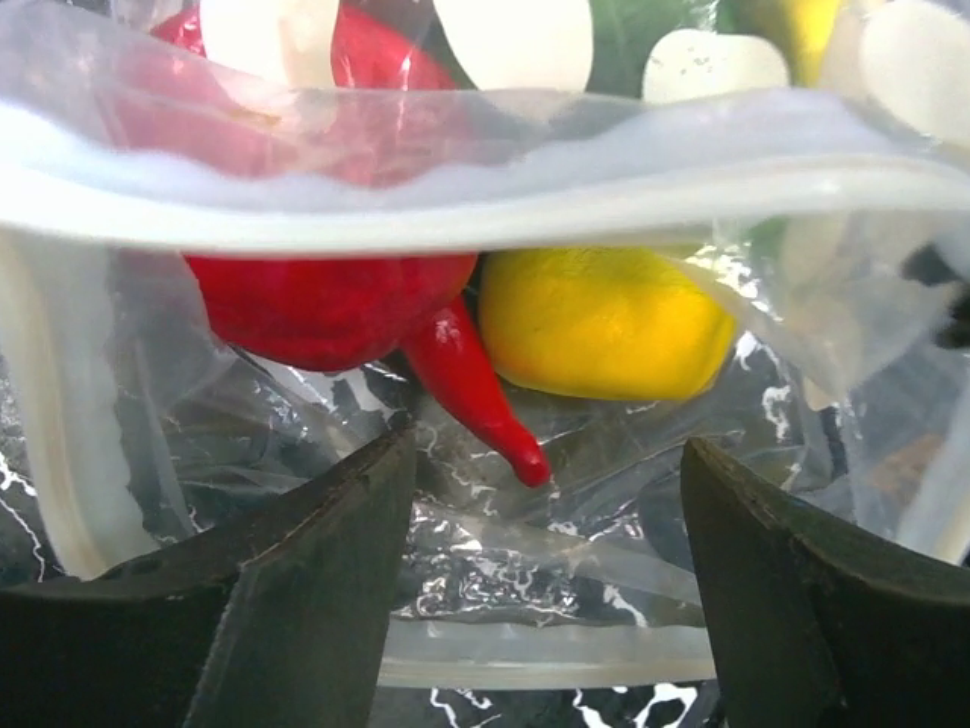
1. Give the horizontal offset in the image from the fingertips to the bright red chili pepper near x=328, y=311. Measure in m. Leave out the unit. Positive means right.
-0.039
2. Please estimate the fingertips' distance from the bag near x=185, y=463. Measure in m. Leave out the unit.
0.092
